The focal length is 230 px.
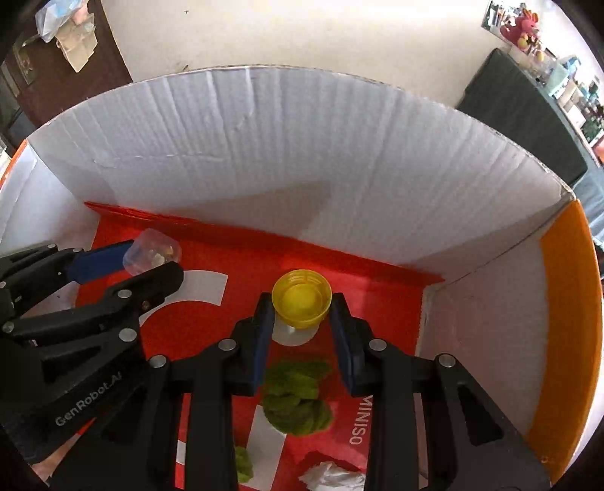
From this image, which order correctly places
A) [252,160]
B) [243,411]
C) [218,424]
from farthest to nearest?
[243,411] → [252,160] → [218,424]

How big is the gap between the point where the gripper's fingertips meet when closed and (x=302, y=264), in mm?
24

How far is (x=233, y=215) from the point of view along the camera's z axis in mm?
106

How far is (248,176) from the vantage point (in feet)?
0.265

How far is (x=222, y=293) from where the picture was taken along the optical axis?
12.8 cm

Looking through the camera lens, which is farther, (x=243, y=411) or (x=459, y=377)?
(x=243, y=411)

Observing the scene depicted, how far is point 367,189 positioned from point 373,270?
5.9 cm

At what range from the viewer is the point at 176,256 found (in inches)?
5.15

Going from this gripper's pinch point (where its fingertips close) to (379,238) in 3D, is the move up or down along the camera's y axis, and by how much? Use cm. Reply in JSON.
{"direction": "up", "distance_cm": 3.8}

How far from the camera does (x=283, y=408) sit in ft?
0.284

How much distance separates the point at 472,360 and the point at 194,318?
141mm

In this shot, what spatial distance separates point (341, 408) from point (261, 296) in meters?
0.077

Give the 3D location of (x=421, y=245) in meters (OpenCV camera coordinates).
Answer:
(0.052, 0.002, 0.090)

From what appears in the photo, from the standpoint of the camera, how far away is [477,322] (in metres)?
0.067

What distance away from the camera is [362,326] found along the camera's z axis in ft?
0.286

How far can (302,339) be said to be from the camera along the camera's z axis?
116 millimetres

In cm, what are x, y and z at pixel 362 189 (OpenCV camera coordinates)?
(2.1, -1.7, 7.3)

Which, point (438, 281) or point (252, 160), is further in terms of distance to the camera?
point (438, 281)

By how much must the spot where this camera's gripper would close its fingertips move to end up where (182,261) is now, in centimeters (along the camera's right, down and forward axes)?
(-7.5, -2.4, 0.4)

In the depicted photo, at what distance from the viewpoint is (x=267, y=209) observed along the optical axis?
0.318ft

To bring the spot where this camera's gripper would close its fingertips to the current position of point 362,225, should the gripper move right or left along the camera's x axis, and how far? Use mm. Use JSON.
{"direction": "right", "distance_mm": 24}

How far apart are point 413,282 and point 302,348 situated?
7.1cm

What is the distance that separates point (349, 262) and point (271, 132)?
7.8cm

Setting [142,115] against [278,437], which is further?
[278,437]

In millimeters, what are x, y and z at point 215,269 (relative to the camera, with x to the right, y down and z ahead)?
(-51, 17, 133)

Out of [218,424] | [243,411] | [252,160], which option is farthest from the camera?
[243,411]

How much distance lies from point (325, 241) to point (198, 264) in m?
0.080
